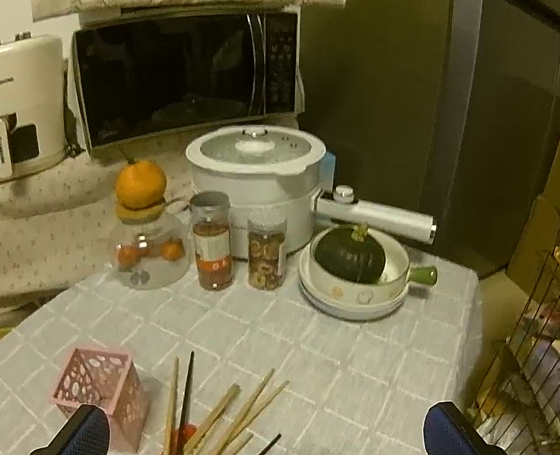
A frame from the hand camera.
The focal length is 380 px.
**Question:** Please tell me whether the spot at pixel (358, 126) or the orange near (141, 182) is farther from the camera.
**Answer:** spot at pixel (358, 126)

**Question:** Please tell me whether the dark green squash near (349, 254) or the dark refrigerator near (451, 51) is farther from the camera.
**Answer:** dark refrigerator

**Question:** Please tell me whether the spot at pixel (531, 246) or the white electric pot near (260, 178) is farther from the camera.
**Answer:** spot at pixel (531, 246)

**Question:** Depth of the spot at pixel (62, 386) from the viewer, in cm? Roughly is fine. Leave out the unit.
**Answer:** 31

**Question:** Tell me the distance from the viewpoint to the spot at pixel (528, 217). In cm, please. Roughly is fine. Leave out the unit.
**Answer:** 98

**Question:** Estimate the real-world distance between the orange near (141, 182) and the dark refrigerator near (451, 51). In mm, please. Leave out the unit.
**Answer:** 605

